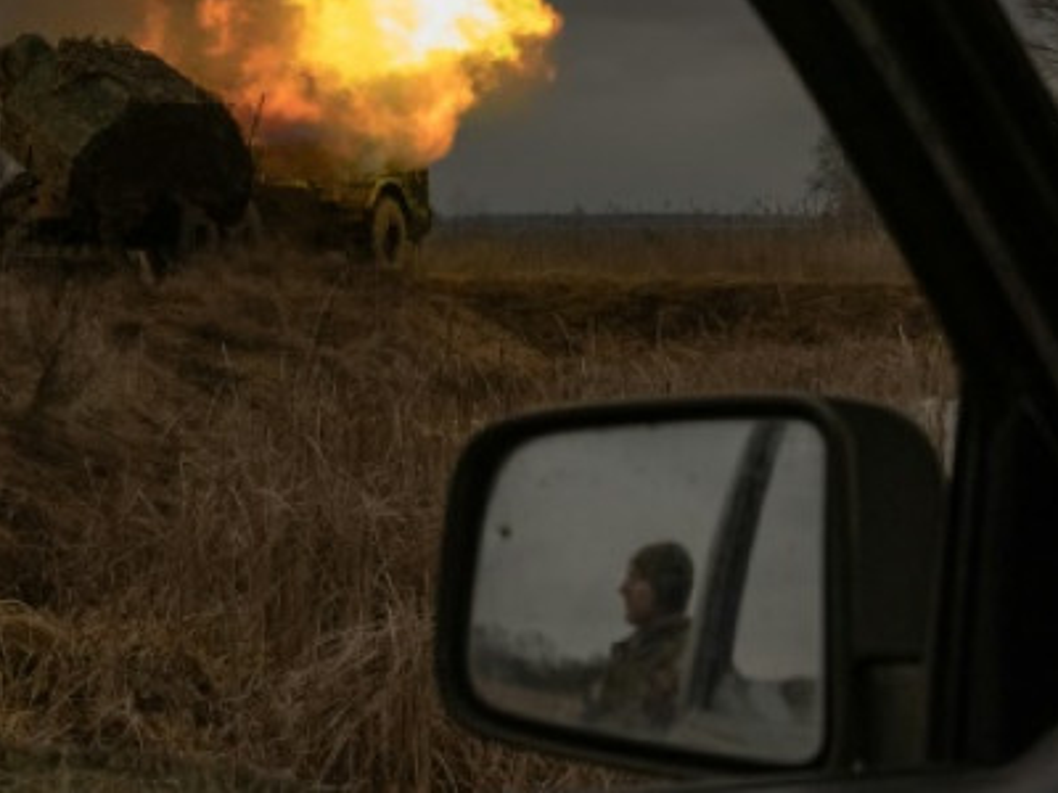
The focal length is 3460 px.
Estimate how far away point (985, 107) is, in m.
1.67
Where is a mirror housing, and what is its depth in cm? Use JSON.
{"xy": [736, 561], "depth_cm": 167.0}
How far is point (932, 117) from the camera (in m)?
1.67
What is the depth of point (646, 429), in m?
1.68
